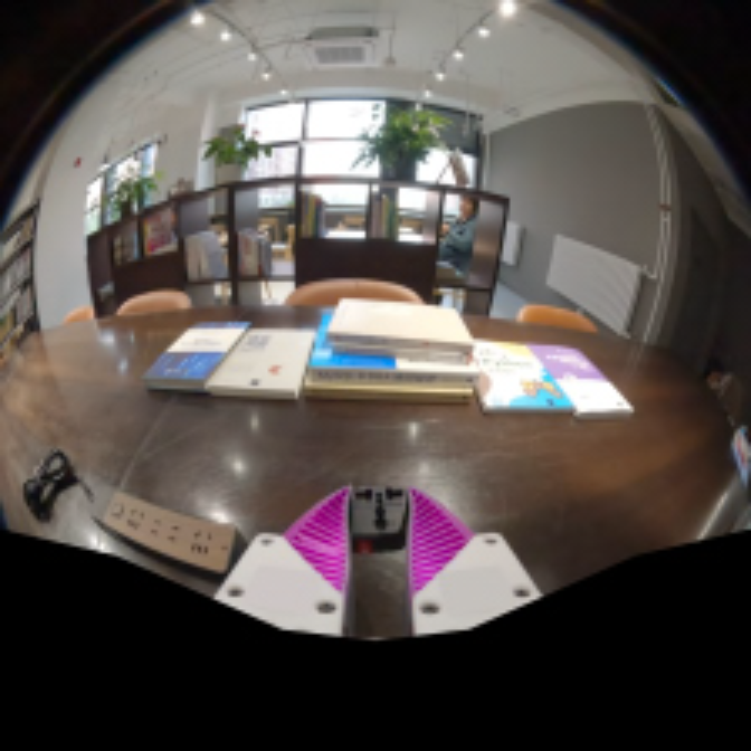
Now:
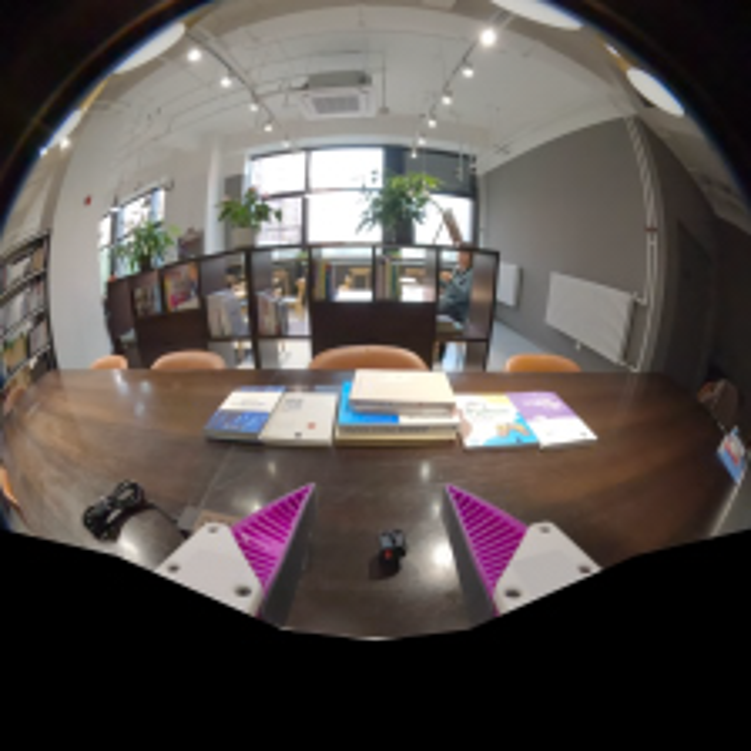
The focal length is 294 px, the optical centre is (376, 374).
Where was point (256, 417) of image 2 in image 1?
[206, 359]
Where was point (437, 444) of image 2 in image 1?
[447, 400]
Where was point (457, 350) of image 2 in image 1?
[453, 302]
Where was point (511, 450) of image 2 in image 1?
[541, 416]
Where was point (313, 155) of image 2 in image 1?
[312, 105]
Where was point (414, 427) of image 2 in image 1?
[416, 375]
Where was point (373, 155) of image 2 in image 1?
[375, 108]
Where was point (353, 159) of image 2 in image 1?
[354, 110]
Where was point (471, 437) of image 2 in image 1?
[491, 394]
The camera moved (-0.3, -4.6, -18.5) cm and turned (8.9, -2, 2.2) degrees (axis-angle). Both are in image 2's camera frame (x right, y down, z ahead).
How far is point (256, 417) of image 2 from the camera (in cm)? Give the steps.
Match in image 1: (206, 359)
Lens distortion: too large to triangulate
Depth by eye ≈ 66.5 cm
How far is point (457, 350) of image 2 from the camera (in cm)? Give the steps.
Match in image 1: (453, 302)
Lens distortion: small
With the camera's turn undone = (453, 302) rotated by (-8.9, 2, -2.2) degrees = (460, 346)
Disparity in y = 346 - 350 = -4 px, too small to triangulate
Depth by eye ≈ 384.9 cm
